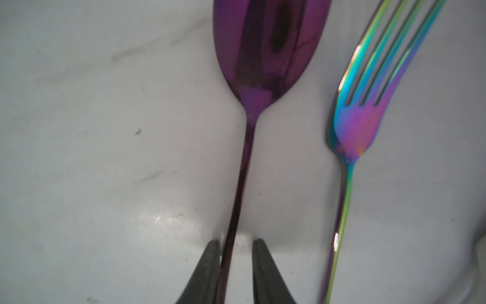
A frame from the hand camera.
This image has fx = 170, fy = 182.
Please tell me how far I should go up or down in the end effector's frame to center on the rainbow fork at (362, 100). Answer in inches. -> 2.9 inches up
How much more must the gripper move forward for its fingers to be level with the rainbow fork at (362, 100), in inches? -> approximately 0.5 inches
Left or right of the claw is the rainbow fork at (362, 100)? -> right
